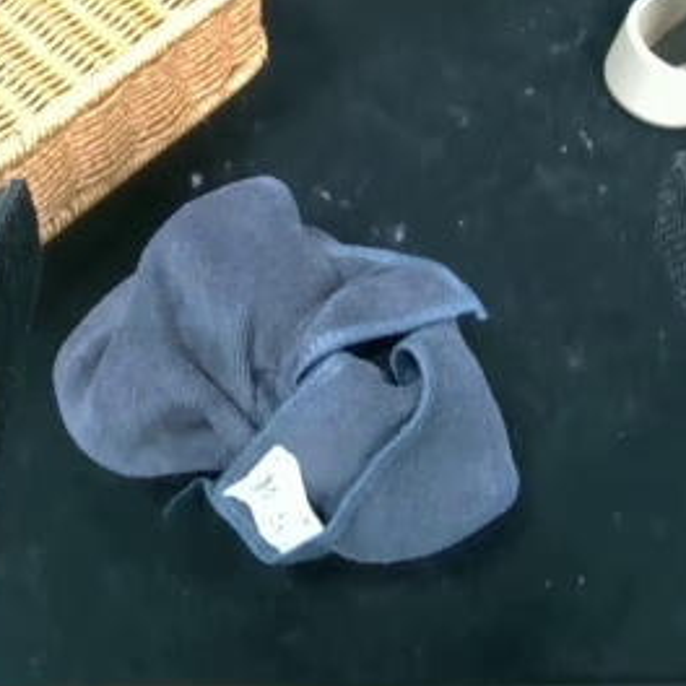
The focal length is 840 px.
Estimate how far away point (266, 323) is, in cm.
27.4
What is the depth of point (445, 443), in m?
0.264
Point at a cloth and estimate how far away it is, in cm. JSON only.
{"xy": [284, 375], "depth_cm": 26.7}
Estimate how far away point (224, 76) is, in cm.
38.2
